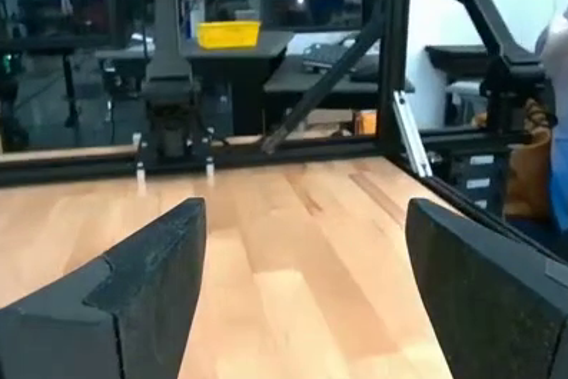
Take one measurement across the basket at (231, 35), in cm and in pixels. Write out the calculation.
True size ≈ 14.7 cm
Edge pixels: (198, 35), (258, 35)
Size in the image = 258 − 198 = 60 px
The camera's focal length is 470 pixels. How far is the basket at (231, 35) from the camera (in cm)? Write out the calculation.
Depth = focal length × true size / size in the image = 470 × 14.7 / 60 = 115.2 cm
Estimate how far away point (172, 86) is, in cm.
69.8
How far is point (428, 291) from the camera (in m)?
0.094
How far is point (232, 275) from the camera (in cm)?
46.5
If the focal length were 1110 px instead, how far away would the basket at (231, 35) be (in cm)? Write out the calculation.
Depth = focal length × true size / size in the image = 1110 × 14.7 / 60 = 271.9 cm
